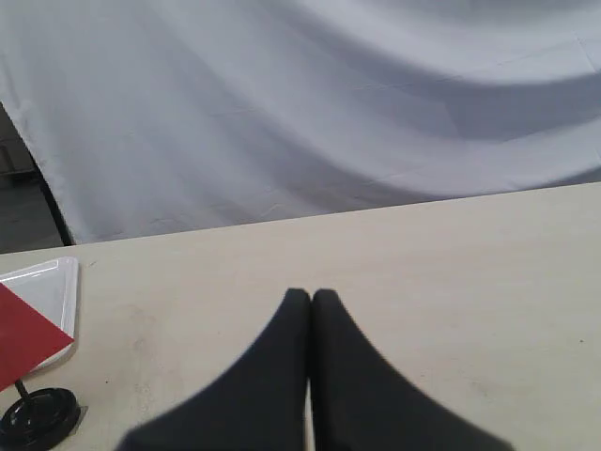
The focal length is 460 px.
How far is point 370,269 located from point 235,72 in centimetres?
76.7

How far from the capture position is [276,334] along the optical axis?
9.1cm

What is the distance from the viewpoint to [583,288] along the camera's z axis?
0.461m

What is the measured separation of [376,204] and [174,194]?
0.562 meters

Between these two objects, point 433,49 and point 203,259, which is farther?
point 433,49

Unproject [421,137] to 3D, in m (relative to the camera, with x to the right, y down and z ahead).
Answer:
(0.316, -0.178, 1.204)

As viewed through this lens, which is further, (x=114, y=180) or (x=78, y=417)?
(x=114, y=180)

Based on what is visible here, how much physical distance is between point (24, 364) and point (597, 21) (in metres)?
1.298

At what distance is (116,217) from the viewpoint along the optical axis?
1.339 m

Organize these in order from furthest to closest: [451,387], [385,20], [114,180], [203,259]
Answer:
[114,180] > [385,20] > [203,259] > [451,387]

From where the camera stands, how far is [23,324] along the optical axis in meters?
0.366

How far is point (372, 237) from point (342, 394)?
55.8cm

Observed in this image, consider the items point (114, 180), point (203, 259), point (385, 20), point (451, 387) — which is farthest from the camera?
point (114, 180)

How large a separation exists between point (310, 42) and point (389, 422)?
1.139 meters

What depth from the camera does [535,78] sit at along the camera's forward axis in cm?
113.2

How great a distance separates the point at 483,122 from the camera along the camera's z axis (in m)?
1.182

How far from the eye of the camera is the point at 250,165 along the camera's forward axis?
1250 millimetres

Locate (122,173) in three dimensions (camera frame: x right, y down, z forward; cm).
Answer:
(-48.8, -9.1, 128.3)

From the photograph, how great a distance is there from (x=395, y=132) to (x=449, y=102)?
0.482 ft

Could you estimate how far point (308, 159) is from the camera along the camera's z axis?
1.235 m

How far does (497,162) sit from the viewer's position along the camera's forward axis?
121.6 cm

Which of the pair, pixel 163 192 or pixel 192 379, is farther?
pixel 163 192

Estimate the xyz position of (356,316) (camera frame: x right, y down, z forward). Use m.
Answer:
(0.059, 0.113, 0.476)
